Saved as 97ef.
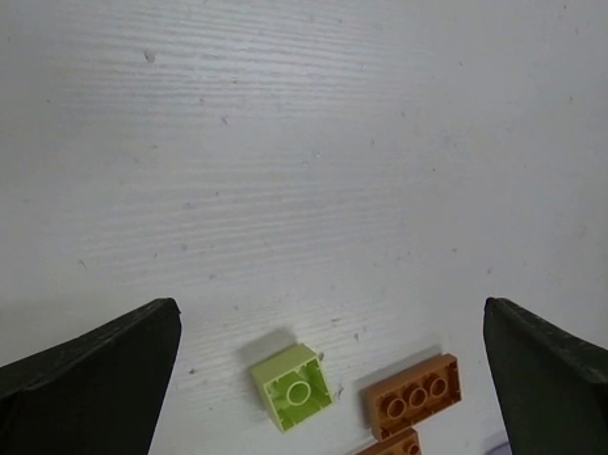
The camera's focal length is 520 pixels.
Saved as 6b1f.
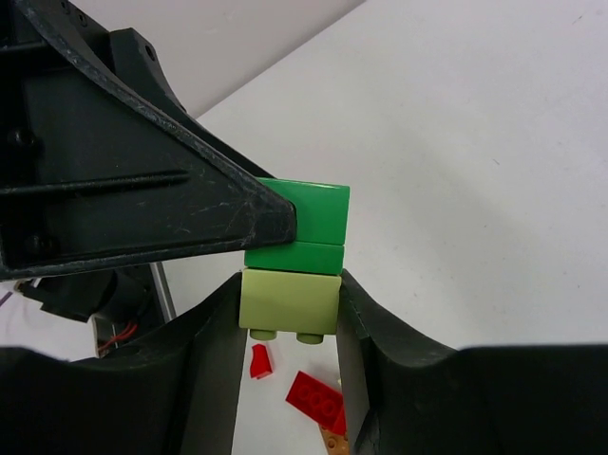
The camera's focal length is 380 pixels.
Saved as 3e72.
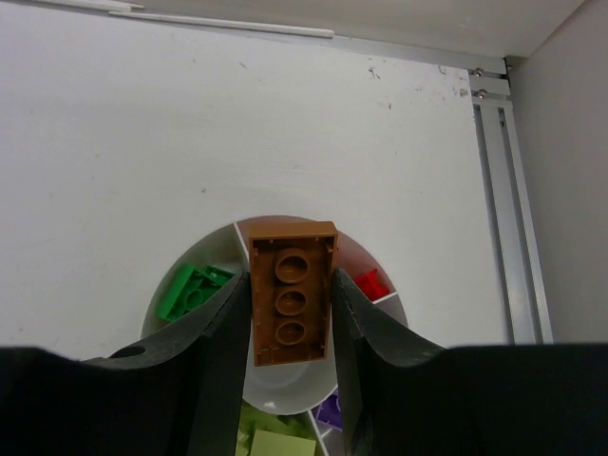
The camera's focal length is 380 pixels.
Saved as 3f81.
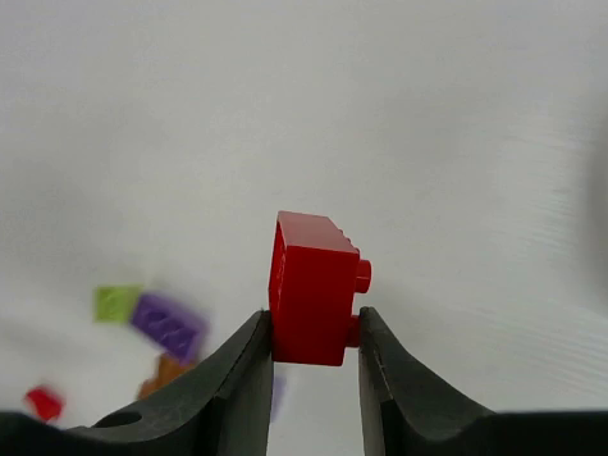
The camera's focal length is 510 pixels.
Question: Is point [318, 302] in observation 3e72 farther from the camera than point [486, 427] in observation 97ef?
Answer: No

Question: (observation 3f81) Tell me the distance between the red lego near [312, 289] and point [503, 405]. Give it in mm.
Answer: 234 mm

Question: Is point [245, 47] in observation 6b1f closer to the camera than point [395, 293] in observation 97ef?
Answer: No

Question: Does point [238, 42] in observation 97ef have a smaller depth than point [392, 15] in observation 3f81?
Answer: Yes

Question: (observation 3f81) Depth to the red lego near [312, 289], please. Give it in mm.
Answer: 134 mm

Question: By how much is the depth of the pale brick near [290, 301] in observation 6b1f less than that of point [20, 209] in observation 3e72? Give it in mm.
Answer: 167 mm

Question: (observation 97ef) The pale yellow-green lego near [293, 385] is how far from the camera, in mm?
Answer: 256 mm

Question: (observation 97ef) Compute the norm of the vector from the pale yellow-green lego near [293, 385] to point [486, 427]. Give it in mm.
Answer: 177 mm

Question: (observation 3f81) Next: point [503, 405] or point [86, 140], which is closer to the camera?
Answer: Point [503, 405]

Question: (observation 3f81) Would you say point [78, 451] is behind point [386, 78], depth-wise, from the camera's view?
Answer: No

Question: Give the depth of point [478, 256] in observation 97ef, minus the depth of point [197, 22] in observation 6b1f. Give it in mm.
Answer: -238 mm

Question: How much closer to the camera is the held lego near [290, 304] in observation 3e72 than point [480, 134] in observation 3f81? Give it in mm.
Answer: 178 mm

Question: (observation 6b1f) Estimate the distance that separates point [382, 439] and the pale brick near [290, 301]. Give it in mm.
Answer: 58 mm

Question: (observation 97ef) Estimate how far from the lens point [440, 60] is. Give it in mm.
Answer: 291 mm

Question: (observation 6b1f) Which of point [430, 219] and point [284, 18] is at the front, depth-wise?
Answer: Point [430, 219]

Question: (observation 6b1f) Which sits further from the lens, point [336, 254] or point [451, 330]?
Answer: Point [451, 330]

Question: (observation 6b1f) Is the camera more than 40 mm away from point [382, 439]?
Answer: Yes

